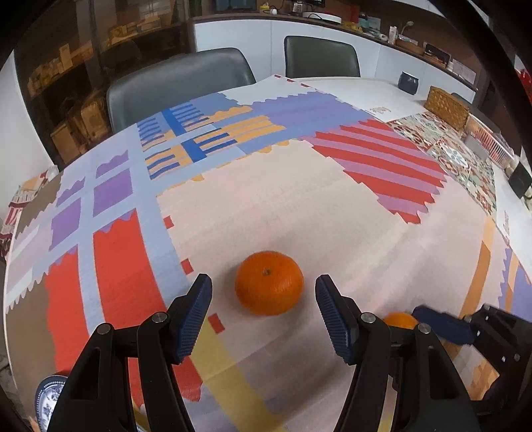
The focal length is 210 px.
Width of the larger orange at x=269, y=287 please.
1.6 inches

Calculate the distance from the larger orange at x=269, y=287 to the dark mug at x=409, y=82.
36.6 inches

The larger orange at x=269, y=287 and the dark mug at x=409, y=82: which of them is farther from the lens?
The dark mug

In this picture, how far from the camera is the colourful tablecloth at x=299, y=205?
7.1 inches

